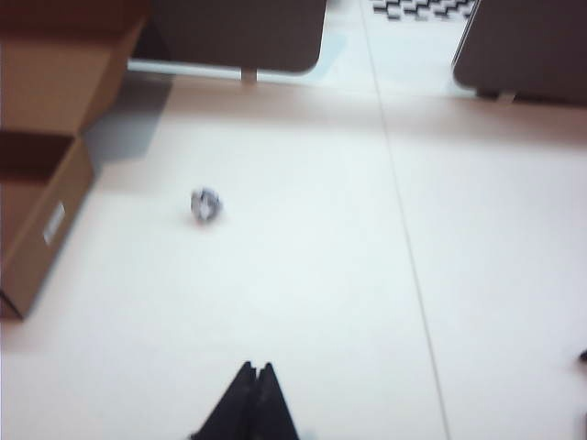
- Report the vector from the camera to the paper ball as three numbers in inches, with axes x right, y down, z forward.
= (-3.9, -0.6, 17.2)
